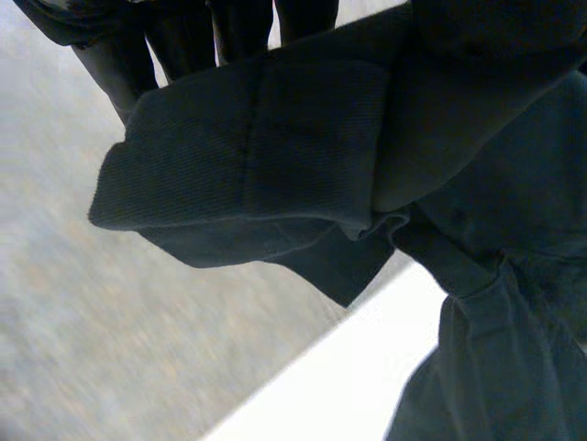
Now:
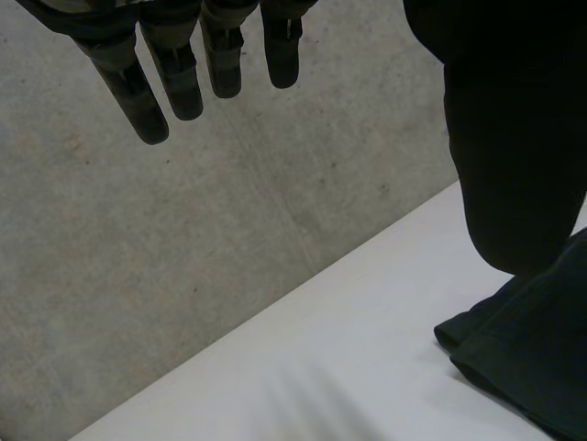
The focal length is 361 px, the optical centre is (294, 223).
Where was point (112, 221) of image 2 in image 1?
[154, 297]
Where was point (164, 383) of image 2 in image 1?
out of view
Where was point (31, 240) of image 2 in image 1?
[83, 321]
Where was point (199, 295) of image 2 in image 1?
[235, 358]
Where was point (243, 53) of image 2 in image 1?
hidden
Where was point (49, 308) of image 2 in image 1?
[101, 383]
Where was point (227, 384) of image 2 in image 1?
out of view
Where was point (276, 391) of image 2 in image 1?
out of view
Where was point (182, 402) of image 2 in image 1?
out of view
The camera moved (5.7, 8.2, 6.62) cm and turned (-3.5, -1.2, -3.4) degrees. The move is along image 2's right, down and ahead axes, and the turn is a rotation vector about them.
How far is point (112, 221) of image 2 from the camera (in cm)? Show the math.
Match in image 1: (154, 297)
Lens distortion: small
Without the rotation = (154, 297) rotated by (3.5, 1.2, 3.4) degrees = (161, 266)
Disparity in x = 161 - 112 = 49 px
Pixels from centre = 161 - 294 = -133 px
Depth = (focal length * move right - pixels from centre * move ahead) / disparity = (361 * 5.7 - (-133) * 6.62) / 49 = (2057.7 - (-880.46)) / 49 = 2938.16 / 49 = 60.0 cm
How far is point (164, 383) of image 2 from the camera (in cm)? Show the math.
Match in image 1: out of view, so can't triangulate
Estimated depth ~ 60.0 cm
